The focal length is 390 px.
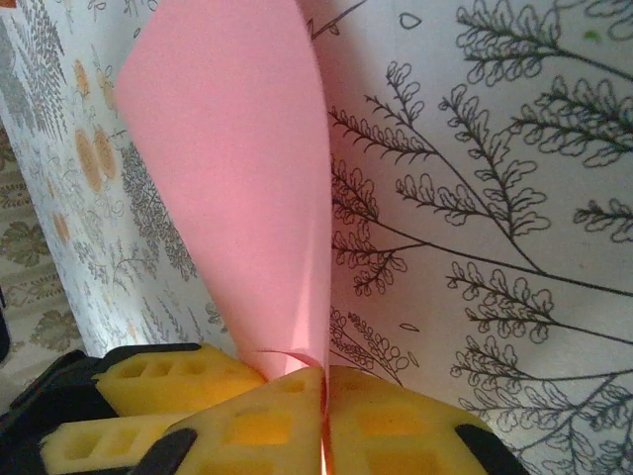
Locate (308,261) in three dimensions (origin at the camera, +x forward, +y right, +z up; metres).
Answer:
(0.102, -0.003, -0.006)

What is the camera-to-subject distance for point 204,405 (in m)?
0.139

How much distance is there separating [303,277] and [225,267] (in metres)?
0.042

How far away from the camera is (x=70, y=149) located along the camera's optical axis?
0.266m

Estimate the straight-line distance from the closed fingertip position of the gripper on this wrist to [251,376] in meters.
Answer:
0.055

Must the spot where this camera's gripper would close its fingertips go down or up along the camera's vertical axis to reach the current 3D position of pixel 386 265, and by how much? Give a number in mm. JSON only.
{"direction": "up", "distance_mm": 29}

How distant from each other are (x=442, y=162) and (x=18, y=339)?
27.27 inches

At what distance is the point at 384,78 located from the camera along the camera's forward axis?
0.072 m

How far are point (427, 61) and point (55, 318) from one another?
27.12 inches

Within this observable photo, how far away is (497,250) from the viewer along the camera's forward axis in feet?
0.215

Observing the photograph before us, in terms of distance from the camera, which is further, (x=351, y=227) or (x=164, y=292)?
(x=164, y=292)

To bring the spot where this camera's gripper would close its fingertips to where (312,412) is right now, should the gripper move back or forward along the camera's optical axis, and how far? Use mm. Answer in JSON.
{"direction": "back", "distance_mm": 25}

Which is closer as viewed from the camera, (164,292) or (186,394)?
(186,394)

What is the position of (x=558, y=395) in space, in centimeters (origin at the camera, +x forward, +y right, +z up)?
(6.5, 4.1, -2.7)

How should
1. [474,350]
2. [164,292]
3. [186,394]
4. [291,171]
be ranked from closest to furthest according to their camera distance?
[474,350]
[291,171]
[186,394]
[164,292]

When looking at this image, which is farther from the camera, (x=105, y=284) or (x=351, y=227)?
(x=105, y=284)

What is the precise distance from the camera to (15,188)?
551mm

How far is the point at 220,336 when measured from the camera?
168mm

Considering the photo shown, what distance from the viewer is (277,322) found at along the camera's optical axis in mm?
122

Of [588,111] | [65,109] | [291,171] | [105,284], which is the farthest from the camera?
[105,284]

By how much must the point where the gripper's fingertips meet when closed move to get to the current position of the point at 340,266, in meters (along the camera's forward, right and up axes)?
(0.003, 0.004, 0.028)

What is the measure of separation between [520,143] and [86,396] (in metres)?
0.159

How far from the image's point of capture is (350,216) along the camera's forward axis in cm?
8.9

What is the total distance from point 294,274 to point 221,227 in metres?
0.037

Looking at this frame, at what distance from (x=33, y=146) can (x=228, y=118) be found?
375mm

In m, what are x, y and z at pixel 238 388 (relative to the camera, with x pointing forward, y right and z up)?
(0.138, -0.029, -0.054)

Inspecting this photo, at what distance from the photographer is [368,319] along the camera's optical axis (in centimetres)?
9.5
